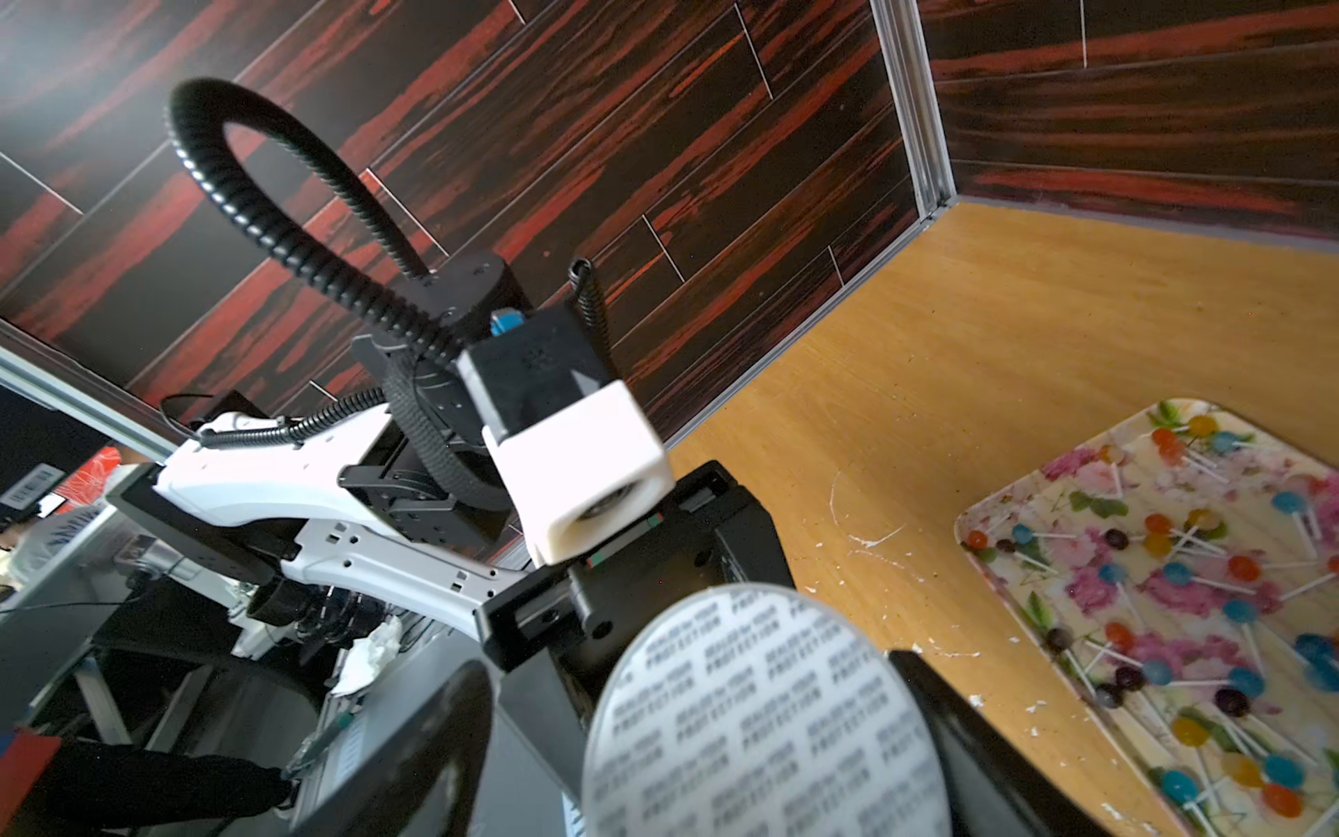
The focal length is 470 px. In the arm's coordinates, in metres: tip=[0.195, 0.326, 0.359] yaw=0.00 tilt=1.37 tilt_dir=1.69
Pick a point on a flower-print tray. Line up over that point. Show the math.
Flower-print tray: pixel (1215, 617)
Going straight down, the gripper lands at: (681, 681)
Error right in the image ≈ 0.200 m
Error up in the image ≈ 0.116 m
Image right, in the arm's axes = (cos(yaw), sin(yaw)) = (cos(0.00), sin(0.00)) = (1.000, 0.000)
Image up, in the arm's axes = (-sin(yaw), cos(yaw)) = (0.000, 1.000)
Move = error right · image right + error up · image up = 0.200 · (1.000, 0.000) + 0.116 · (0.000, 1.000) = (0.200, 0.116) m
Target = tip + move = (0.195, 0.326) + (0.200, 0.116) = (0.395, 0.442) m
Length of the move = √(0.200² + 0.116²) = 0.231 m
Lined up already (within 0.02 m)? 0.231 ≥ 0.02, so no
